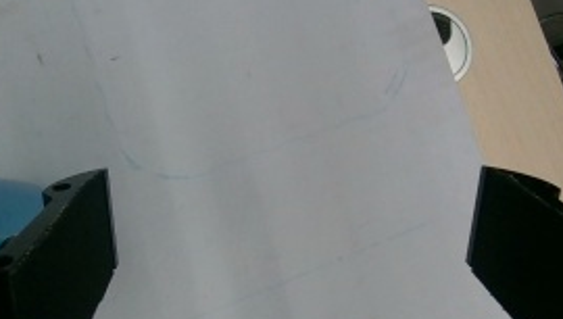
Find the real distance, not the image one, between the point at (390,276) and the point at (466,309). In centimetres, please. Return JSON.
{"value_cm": 5.1}
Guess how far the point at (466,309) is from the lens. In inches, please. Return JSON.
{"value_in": 10.9}
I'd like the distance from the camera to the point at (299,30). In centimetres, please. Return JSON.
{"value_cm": 26.9}
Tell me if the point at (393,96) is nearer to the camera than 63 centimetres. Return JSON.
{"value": true}
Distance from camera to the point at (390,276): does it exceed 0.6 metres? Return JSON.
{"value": false}
